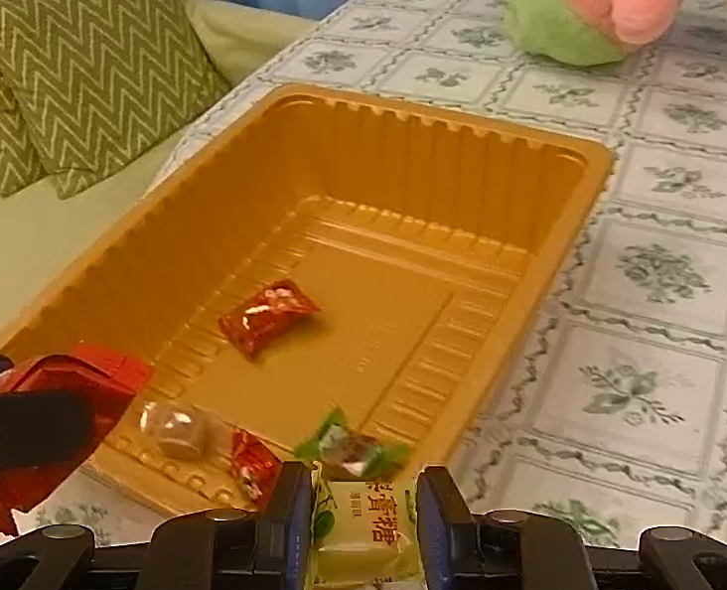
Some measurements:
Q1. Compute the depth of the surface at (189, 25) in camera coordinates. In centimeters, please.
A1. 127.2 cm

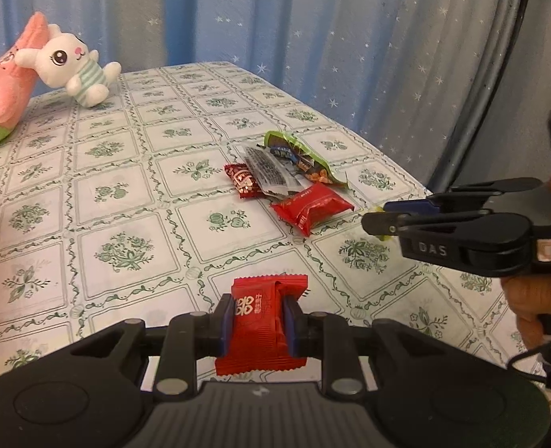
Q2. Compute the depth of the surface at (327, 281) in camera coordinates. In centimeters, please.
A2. 24.6 cm

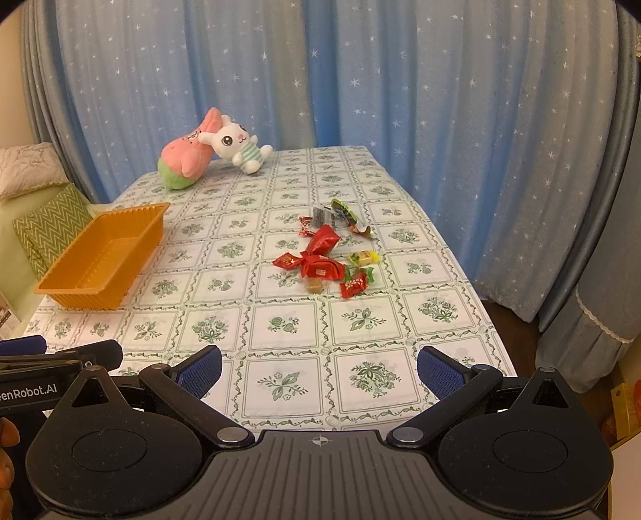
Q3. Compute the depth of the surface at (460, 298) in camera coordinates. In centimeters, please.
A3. 38.9 cm

